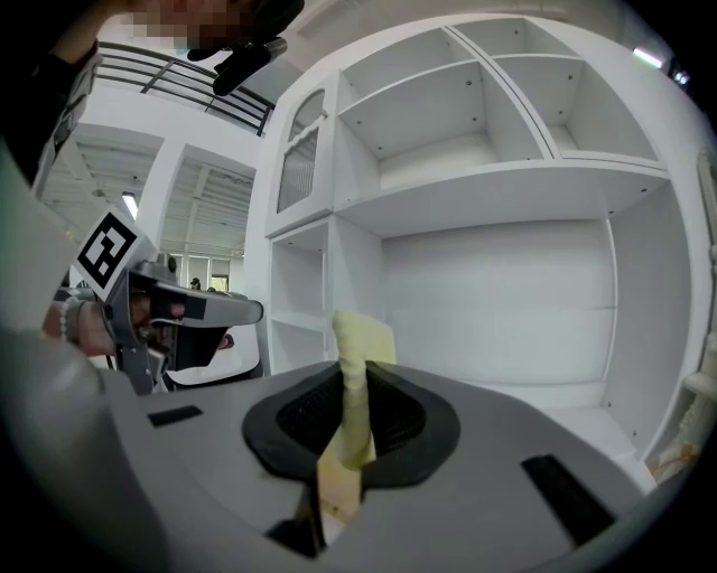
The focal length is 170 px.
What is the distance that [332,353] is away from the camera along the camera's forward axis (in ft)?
1.101

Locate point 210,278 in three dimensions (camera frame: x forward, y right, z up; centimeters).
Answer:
(403.3, -436.1, 12.6)

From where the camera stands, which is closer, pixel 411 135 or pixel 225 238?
pixel 411 135

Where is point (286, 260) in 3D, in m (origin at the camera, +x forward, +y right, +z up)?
(0.536, -0.240, 0.074)

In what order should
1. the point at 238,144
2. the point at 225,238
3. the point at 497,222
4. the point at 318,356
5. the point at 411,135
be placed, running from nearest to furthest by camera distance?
the point at 497,222, the point at 411,135, the point at 318,356, the point at 238,144, the point at 225,238

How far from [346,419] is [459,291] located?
44.8 cm

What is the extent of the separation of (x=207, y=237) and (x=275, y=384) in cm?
538.1

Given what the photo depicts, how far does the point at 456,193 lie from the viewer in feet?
0.807

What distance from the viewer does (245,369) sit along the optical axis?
2.329ft

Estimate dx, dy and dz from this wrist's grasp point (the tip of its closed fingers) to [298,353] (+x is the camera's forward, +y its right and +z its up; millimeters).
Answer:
(454, -207, -201)

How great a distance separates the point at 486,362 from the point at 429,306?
0.227 metres

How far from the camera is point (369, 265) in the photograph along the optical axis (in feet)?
1.496

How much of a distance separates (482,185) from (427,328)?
0.394 meters

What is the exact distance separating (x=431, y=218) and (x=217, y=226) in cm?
451.7

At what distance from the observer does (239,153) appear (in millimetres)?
1262

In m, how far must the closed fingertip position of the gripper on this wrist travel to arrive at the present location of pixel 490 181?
0.310

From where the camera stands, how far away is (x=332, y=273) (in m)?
0.342

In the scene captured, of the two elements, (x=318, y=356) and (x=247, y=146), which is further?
(x=247, y=146)

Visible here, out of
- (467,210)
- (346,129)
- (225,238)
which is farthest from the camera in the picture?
(225,238)

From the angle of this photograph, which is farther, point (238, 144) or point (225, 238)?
point (225, 238)

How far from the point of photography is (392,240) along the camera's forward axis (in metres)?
0.539

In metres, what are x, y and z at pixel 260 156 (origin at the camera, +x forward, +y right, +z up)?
(1.434, -1.067, 1.381)

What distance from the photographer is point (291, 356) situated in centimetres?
53.7

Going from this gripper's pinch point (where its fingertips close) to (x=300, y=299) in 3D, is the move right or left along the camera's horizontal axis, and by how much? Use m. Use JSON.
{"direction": "left", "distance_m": 0.198}

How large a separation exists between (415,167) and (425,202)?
303 millimetres

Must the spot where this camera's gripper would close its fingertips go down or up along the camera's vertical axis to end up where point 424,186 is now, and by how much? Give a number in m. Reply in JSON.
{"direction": "up", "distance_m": 0.206}

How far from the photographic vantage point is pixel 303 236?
0.452 m
